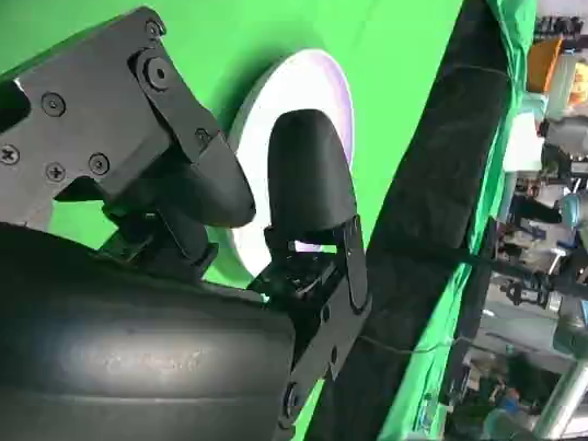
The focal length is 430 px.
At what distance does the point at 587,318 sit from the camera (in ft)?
2.682

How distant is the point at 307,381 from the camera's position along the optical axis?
8.8 centimetres

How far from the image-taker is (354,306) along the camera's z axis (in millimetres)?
108

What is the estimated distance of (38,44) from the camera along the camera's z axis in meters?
0.182

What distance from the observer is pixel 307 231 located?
107 mm

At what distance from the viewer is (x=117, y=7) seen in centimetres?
20.5
